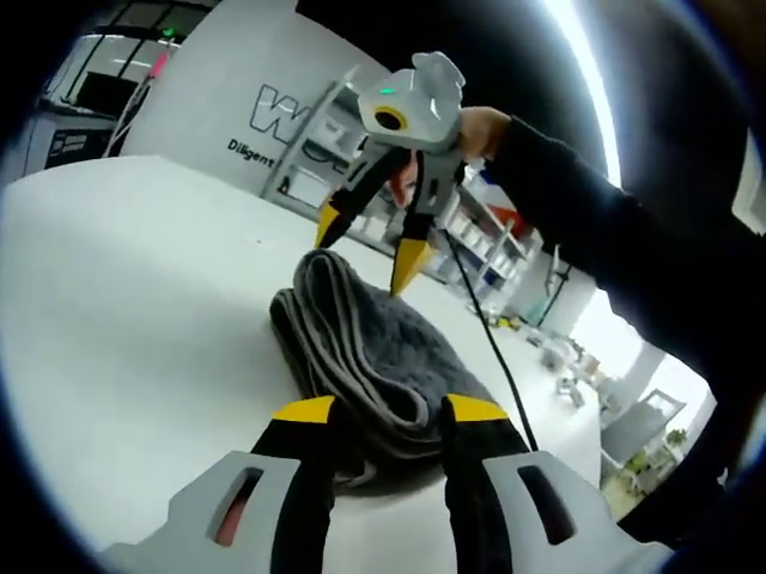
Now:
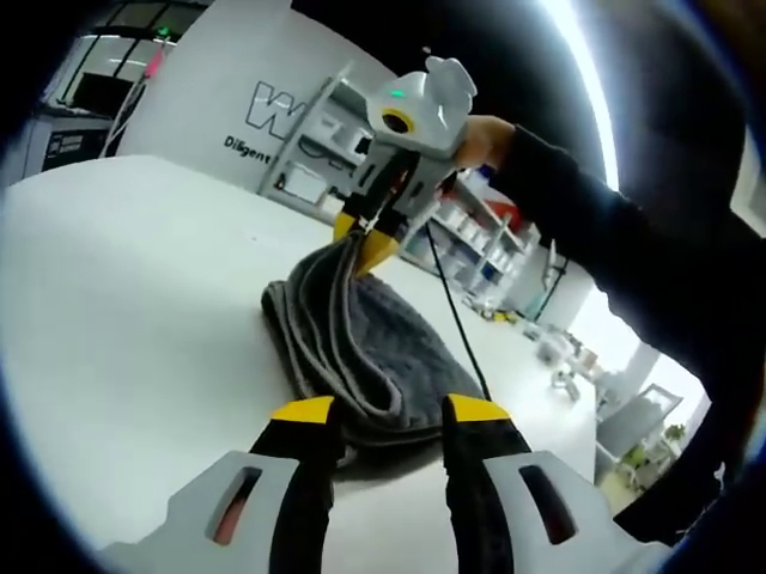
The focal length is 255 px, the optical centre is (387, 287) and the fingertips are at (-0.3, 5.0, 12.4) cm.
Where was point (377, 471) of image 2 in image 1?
[398, 485]
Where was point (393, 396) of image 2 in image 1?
[417, 406]
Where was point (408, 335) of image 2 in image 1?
[422, 344]
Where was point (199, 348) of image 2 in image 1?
[207, 353]
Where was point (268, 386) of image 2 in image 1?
[279, 395]
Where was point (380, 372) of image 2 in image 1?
[398, 385]
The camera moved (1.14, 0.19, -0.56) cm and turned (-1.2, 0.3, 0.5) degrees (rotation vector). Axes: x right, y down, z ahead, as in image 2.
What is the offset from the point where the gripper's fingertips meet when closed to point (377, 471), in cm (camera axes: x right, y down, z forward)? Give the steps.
Match in image 1: (398, 485)
Lens distortion: too large to triangulate
Depth ≈ 13.1 cm
Right of the camera ≈ -0.6 cm
Down from the camera ≈ 11.8 cm
Offset = (right, down, depth) - fingertips = (-0.6, 11.8, 13.1) - (-0.3, 5.0, 12.4) = (-0.3, 6.8, 0.7) cm
Between the fingers? no
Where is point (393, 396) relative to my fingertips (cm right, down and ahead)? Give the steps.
Match in image 1: (417, 406)
Lens distortion: too large to triangulate
Depth ≈ 14.2 cm
Right of the camera ≈ 0.4 cm
Down from the camera ≈ 6.5 cm
Offset = (right, down, depth) - fingertips = (0.4, 6.5, 14.2) - (-0.3, 5.0, 12.4) = (0.7, 1.5, 1.8) cm
Between the fingers? no
